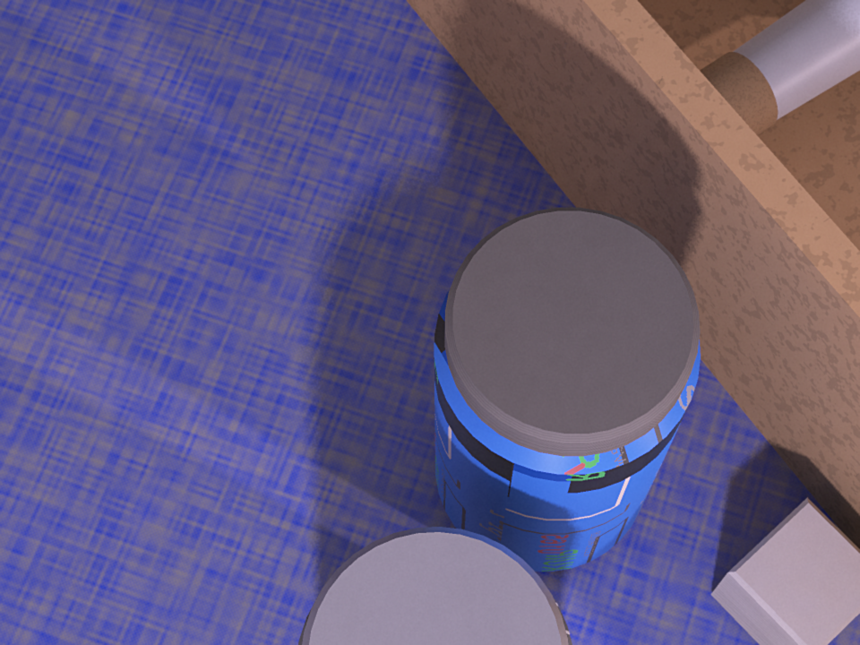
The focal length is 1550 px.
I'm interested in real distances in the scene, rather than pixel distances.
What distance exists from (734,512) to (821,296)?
11.5 cm

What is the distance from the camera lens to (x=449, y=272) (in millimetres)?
564

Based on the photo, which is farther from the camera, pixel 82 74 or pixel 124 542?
pixel 82 74

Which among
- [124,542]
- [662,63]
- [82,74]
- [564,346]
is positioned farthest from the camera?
[82,74]

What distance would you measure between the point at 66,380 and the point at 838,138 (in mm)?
296

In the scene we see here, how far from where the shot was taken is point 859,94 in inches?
23.11

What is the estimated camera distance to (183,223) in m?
0.572

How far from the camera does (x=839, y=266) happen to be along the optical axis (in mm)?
433

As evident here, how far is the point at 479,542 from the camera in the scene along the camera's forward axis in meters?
0.410

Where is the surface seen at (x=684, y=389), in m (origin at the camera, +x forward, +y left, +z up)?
(0.416, -0.068, -0.018)

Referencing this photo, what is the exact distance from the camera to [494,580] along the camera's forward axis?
40.6 cm

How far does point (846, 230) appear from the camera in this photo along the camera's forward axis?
0.566m

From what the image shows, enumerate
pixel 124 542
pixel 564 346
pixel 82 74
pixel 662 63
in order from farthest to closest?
pixel 82 74, pixel 124 542, pixel 662 63, pixel 564 346

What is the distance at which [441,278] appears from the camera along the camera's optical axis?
0.563 meters

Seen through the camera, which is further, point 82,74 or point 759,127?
point 82,74

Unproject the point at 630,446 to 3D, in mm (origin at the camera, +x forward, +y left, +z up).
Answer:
(410, -53, -33)

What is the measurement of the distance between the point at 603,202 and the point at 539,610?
188mm

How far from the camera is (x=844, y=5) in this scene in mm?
539

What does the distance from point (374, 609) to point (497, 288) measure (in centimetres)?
8.9

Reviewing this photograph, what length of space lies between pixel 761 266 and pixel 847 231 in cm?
11.6

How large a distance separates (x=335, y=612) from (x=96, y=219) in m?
0.227

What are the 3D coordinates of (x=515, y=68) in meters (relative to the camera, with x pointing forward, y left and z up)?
(0.547, -0.030, 0.089)

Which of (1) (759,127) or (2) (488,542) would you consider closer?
(2) (488,542)
